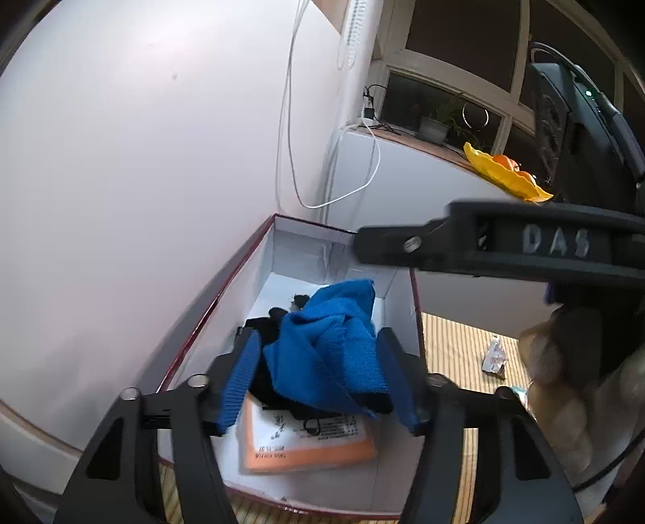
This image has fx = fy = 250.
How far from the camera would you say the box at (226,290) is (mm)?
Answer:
217 millimetres
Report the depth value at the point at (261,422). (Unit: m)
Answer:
0.170 metres
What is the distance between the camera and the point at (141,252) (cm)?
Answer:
12.4 centimetres
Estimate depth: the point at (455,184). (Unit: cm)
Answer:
48.2 centimetres
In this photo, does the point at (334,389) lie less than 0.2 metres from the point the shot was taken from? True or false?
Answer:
True
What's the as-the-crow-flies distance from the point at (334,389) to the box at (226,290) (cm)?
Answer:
13.2 centimetres
